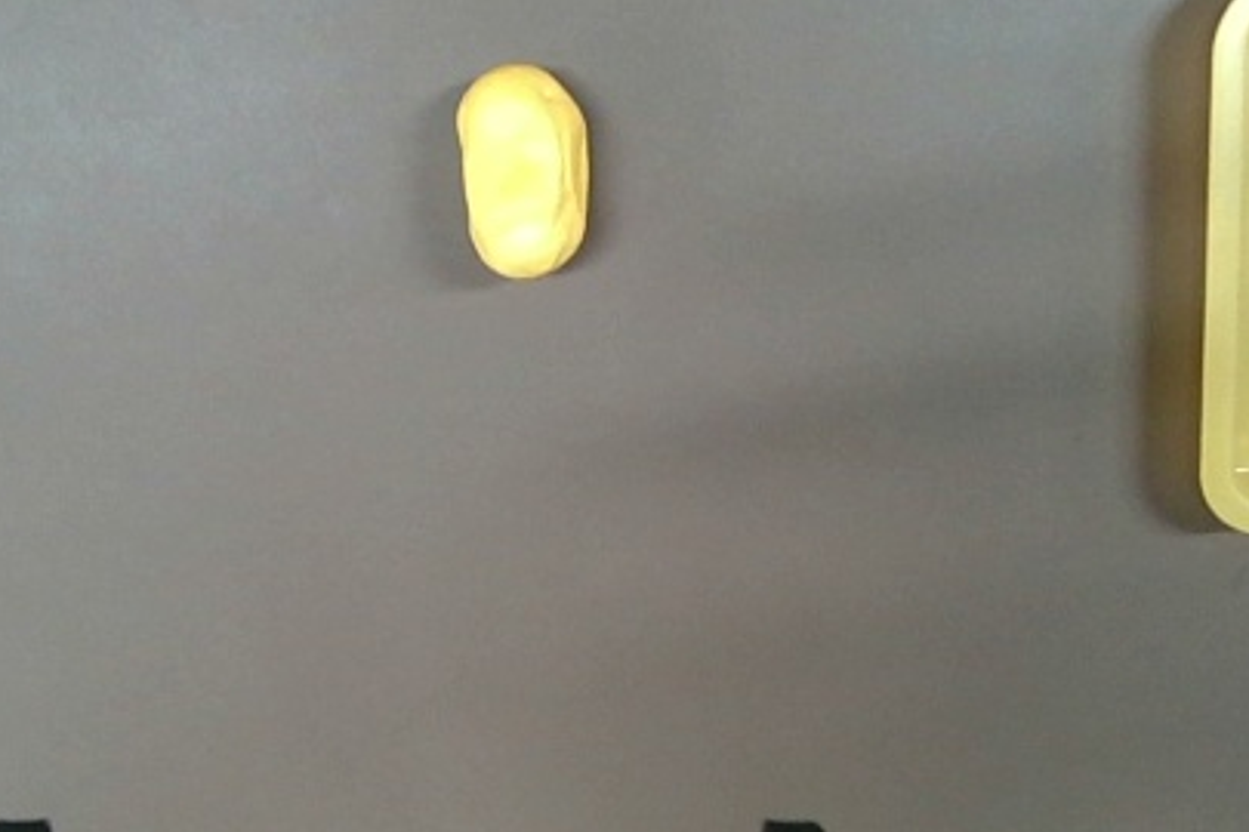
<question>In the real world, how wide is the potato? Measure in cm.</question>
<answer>5.8 centimeters or so.</answer>
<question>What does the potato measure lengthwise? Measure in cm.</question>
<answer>Approximately 9.3 centimeters.</answer>
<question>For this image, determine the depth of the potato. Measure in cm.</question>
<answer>It's roughly 52.4 centimeters from the lens.</answer>
